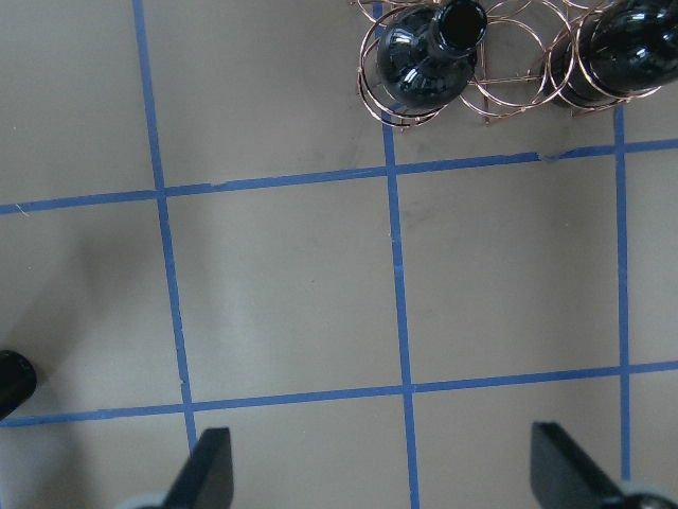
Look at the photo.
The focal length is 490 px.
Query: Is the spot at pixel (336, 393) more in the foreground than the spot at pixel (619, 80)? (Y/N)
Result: N
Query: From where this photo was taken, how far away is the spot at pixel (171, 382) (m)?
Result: 0.545 m from the camera.
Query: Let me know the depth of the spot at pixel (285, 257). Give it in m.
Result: Estimated at 0.525 m.
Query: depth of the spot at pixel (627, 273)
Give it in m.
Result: Looks like 0.522 m.
